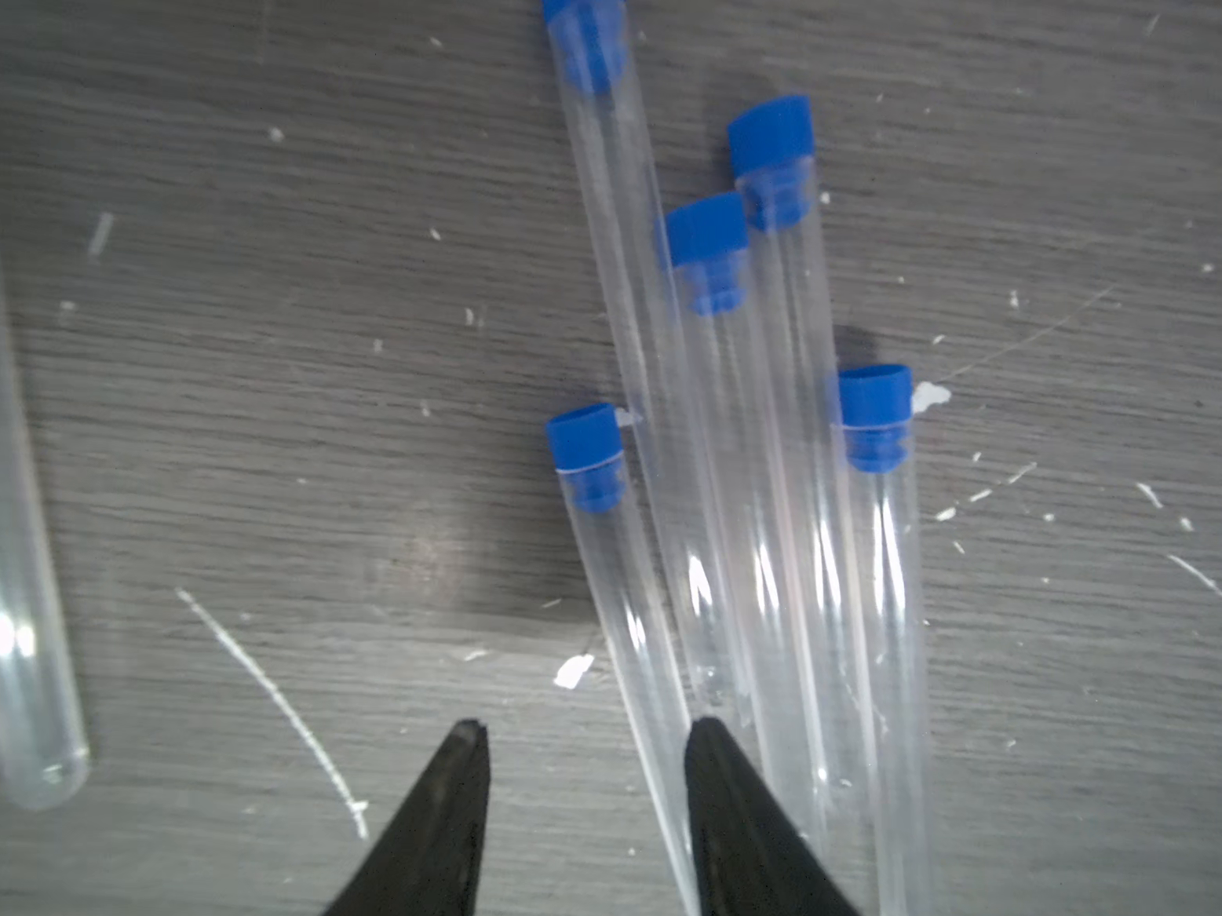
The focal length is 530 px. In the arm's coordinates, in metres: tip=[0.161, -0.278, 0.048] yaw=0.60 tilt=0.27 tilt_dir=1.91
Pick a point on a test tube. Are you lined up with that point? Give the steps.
Test tube: pixel (582, 433)
Spot straight below the gripper: (561, 638)
Gap right in the image ~ 0.004 m
Gap up in the image ~ 0.050 m
Image right, in the arm's axes = (cos(yaw), sin(yaw)) = (cos(0.60), sin(0.60)) = (0.825, 0.565)
Image up, in the arm's axes = (-sin(yaw), cos(yaw)) = (-0.565, 0.825)
Move = gap right * image right + gap up * image up = 0.004 * (0.825, 0.565) + 0.050 * (-0.565, 0.825) = (-0.025, 0.044) m
New position = tip + move = (0.161, -0.278) + (-0.025, 0.044) = (0.136, -0.234) m
Distance to move = sqrt((-0.025)**2 + 0.044**2) = 0.051 m
Lined up (within 0.02 m)? 0.051 >= 0.02, so no
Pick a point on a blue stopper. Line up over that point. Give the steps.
Blue stopper: pixel (592, 53)
Spot straight below the gripper: (561, 638)
Gap right in the image ~ 0.007 m
Gap up in the image ~ 0.118 m
Image right, in the arm's axes = (cos(yaw), sin(yaw)) = (cos(0.60), sin(0.60)) = (0.825, 0.565)
Image up, in the arm's axes = (-sin(yaw), cos(yaw)) = (-0.565, 0.825)
Move = gap right * image right + gap up * image up = 0.007 * (0.825, 0.565) + 0.118 * (-0.565, 0.825) = (-0.061, 0.101) m
New position = tip + move = (0.161, -0.278) + (-0.061, 0.101) = (0.100, -0.177) m
Distance to move = sqrt((-0.061)**2 + 0.101**2) = 0.118 m
Already lined up (within 0.02 m)? 0.118 >= 0.02, so no
